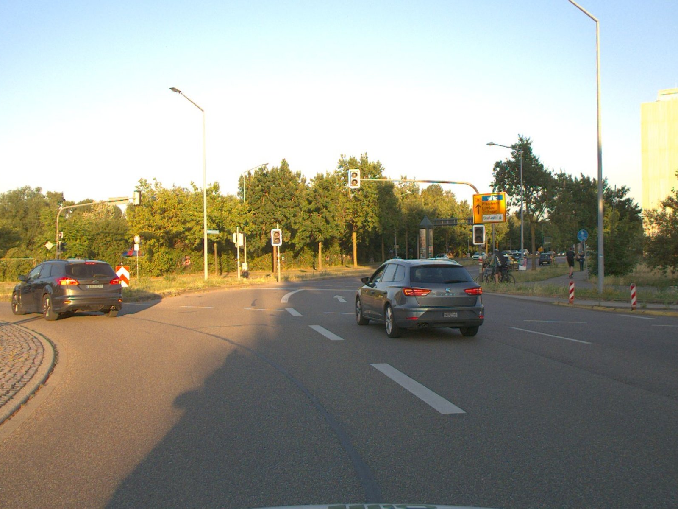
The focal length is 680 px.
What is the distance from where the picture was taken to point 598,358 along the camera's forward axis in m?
9.84

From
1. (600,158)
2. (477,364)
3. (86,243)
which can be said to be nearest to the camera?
(477,364)

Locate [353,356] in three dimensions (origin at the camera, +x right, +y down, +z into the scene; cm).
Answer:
(21, 145, 1017)

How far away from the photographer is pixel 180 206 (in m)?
60.2

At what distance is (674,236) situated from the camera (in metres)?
30.1

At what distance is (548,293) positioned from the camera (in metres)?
25.5

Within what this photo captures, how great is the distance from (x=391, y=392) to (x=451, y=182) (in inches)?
1172

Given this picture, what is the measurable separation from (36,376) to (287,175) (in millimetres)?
60173

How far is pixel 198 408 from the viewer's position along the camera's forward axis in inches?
267

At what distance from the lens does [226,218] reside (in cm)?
5878

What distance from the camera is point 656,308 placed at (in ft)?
59.5

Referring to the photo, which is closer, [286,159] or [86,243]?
[86,243]

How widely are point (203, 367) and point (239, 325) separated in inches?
245

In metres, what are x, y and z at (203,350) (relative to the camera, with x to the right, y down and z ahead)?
(-2.16, 1.46, 10.94)

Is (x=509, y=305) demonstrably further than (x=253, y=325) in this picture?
Yes

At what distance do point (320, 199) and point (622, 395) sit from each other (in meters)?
70.6

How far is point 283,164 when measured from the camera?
69256mm

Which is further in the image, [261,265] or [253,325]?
[261,265]

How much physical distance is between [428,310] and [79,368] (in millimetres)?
5589

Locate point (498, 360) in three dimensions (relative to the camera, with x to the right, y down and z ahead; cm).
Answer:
(230, 145, 981)

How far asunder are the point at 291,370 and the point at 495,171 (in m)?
51.2

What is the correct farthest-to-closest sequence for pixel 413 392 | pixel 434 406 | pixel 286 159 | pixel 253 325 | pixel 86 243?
pixel 286 159, pixel 86 243, pixel 253 325, pixel 413 392, pixel 434 406

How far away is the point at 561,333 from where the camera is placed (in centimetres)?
1307
